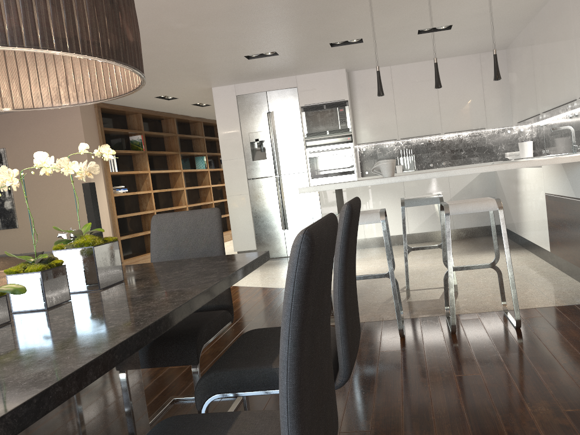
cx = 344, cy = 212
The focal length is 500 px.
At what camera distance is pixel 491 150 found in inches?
285

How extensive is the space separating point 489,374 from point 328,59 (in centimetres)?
469

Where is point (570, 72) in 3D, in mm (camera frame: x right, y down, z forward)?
(2030, -1261, 4476)

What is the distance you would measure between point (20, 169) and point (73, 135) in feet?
3.51

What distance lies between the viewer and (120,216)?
7301 mm

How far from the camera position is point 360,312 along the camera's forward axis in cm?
380

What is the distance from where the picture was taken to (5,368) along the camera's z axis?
0.94 metres

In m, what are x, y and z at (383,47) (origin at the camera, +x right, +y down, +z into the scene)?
(0.45, -1.95, 5.88)

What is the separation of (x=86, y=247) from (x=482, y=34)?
5335 mm

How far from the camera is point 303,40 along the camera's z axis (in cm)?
521

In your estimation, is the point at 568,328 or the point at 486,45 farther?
the point at 486,45

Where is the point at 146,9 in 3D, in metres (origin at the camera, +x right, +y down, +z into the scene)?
(-1.53, -1.57, 3.86)

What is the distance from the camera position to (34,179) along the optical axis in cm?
712

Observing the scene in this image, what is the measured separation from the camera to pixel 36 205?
7155mm

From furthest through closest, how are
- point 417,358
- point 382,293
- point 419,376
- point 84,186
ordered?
point 84,186, point 382,293, point 417,358, point 419,376

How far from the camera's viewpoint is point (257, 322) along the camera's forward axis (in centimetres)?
386

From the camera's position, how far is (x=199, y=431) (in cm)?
117

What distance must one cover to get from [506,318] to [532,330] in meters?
0.28

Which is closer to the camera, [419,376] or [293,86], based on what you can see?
[419,376]

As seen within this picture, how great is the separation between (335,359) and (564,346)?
1.59 m

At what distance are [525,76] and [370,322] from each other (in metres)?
3.95

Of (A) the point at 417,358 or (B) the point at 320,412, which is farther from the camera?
(A) the point at 417,358

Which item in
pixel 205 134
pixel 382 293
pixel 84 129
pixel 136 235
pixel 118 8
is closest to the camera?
pixel 118 8
